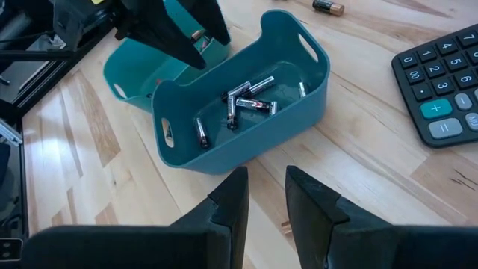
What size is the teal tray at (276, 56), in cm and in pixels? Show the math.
Physical span ≈ 20.1 cm
Edges: (160, 155), (321, 47)
Apparent span = √((321 - 160)² + (155 - 47)²) = 194 px
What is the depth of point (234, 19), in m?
0.448
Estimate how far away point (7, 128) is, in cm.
59.6
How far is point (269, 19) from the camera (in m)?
0.297
